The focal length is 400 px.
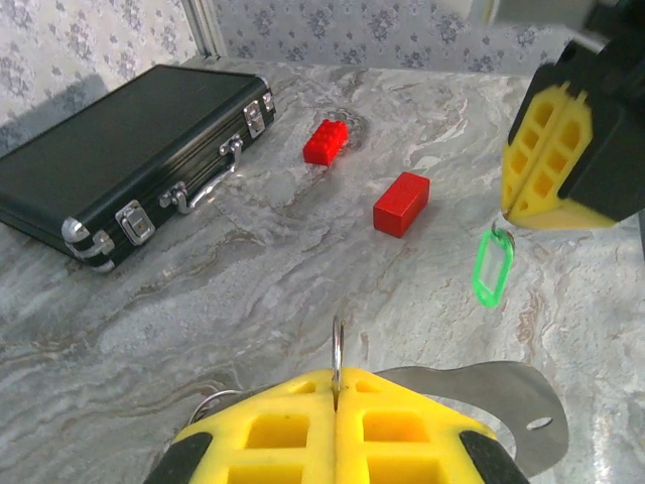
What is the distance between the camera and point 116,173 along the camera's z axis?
0.379 metres

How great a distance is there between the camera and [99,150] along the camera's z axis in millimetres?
414

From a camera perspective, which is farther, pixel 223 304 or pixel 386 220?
pixel 386 220

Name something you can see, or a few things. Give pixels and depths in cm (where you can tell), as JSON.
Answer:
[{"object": "keyring", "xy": [337, 348]}, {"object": "red block", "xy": [401, 203], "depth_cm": 36.4}]

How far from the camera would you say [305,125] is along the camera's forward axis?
53.1cm

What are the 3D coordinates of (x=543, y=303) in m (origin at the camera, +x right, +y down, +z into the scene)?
(0.170, 0.047, 0.309)

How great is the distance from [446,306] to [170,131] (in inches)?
13.07

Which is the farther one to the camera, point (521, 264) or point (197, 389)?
point (521, 264)

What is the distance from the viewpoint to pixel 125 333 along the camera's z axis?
335mm

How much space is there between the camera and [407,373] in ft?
0.920

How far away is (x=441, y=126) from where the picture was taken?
49.2 centimetres

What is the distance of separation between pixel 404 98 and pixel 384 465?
554 millimetres

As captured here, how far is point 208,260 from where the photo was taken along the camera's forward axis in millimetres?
382

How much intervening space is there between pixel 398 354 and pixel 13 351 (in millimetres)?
325

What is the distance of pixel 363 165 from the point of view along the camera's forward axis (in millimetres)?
455

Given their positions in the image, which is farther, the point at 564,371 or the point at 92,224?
the point at 92,224

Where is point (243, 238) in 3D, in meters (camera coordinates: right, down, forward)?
(-0.084, -0.004, 0.397)

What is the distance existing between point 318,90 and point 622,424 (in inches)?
20.86
